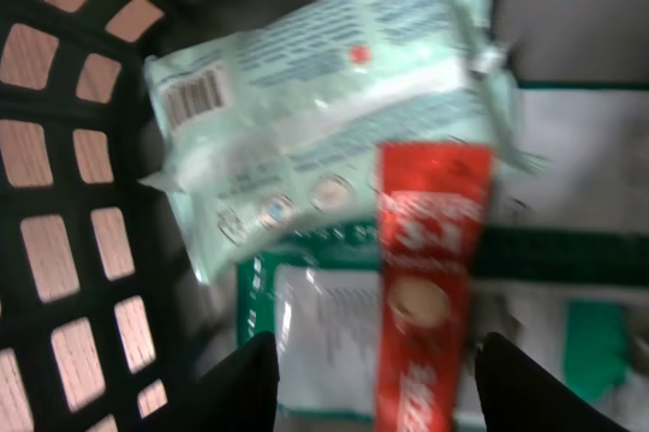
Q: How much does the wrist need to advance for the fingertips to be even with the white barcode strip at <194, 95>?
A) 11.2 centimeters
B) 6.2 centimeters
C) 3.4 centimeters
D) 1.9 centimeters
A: B
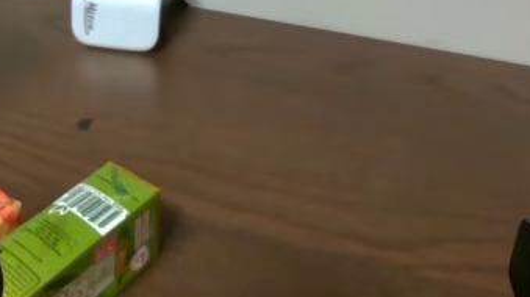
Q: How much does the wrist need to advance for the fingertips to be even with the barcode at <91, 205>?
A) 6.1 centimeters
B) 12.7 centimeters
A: B
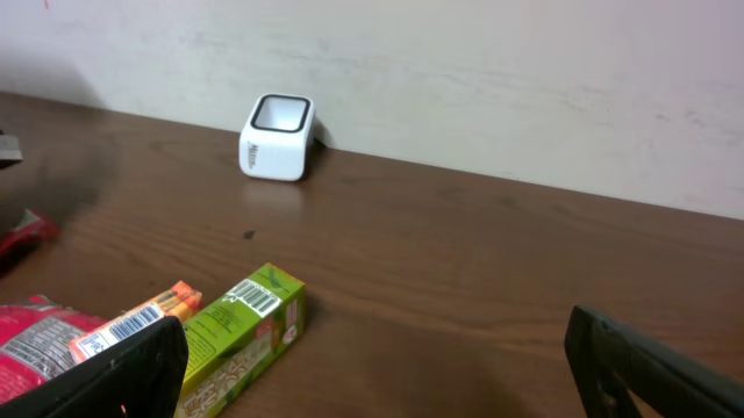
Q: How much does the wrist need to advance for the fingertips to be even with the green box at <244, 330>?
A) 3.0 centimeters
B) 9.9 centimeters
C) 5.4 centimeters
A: B
